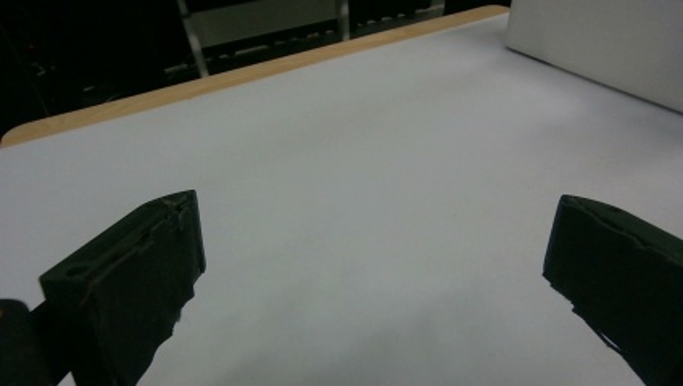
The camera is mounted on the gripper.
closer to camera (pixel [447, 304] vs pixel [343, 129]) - Pixel [447, 304]
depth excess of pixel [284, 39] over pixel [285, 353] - 191.7 centimeters
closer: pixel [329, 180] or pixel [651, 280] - Pixel [651, 280]
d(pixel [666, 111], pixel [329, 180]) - 32.7 centimeters
